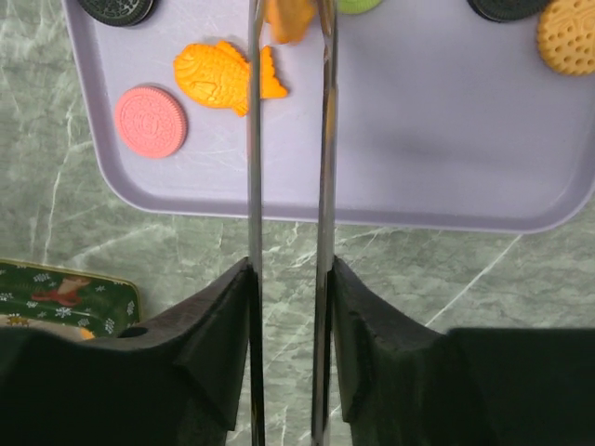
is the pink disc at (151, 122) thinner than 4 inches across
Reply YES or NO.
YES.

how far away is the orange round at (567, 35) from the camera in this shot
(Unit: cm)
Approx. 18.1 centimeters.

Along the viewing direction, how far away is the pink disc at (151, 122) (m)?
Approx. 0.227 meters.

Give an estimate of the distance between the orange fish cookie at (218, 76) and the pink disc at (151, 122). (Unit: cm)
Approx. 5.8 centimeters.

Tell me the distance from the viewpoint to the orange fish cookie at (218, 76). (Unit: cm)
Approx. 20.2 centimeters.

